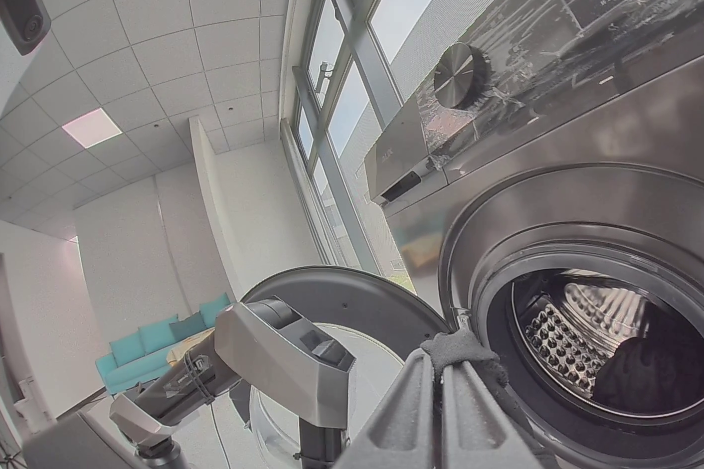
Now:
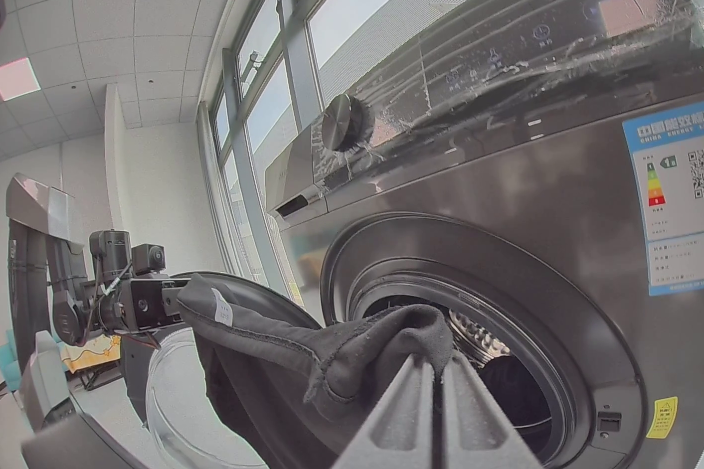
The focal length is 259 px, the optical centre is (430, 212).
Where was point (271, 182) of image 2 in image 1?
[371, 170]
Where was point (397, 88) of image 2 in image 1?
[527, 20]
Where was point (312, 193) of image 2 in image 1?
[427, 166]
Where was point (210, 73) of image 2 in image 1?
[285, 91]
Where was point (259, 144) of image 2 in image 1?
[343, 148]
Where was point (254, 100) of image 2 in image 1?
[332, 107]
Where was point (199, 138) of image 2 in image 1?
[285, 152]
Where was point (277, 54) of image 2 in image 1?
[346, 58]
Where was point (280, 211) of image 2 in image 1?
[387, 195]
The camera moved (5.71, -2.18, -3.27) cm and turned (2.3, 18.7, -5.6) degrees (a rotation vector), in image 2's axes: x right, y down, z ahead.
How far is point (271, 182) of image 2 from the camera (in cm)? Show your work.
In image 1: (371, 170)
Lens distortion: too large to triangulate
Estimated depth ≈ 41.3 cm
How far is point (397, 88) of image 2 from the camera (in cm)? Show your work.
In image 1: (527, 20)
Lens distortion: too large to triangulate
Estimated depth ≈ 21.0 cm
